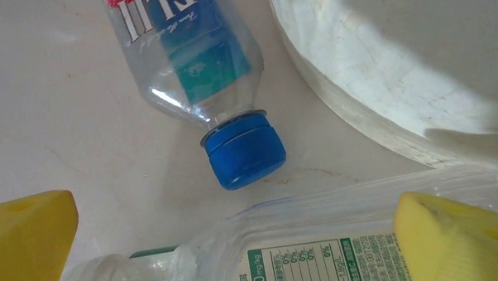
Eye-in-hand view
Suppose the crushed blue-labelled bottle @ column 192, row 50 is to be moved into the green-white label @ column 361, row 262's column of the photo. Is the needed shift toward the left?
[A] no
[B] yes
A

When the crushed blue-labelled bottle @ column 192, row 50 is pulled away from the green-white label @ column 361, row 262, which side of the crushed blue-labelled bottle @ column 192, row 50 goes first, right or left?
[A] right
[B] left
B

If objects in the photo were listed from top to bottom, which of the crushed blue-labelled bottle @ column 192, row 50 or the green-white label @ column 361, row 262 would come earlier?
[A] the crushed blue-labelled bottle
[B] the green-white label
A

